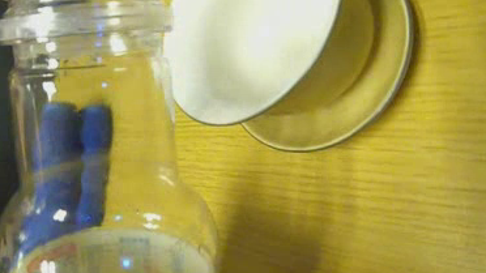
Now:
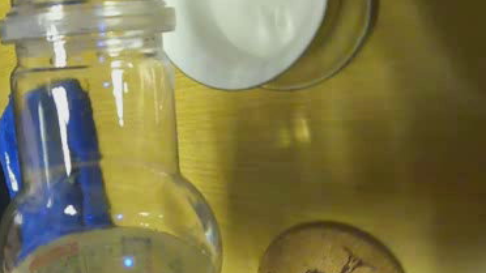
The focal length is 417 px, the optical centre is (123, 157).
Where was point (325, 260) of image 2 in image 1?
out of view
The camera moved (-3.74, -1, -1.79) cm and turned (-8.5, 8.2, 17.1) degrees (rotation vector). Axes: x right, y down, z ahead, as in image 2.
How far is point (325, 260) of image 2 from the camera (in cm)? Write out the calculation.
In image 1: out of view, so can't triangulate
Estimated depth ≈ 18.3 cm
